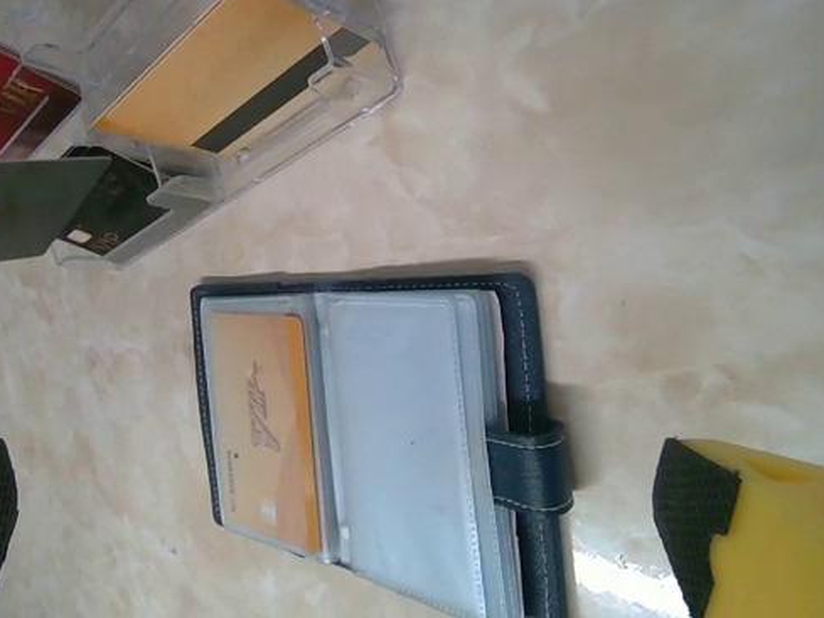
Tell me, which is farther from the gripper's fingertips: the orange card at (262,426) or the card holder at (518,317)?
[a] the card holder [b] the orange card
b
With the orange card at (262,426) as the goal, is the required motion of the black card at (46,207) to the left or to the right in the image?
[a] left [b] right
b
Would a 11 centimetres forward shift leave the gripper's fingertips beyond the black card at (46,207)?
[a] Yes [b] No
b
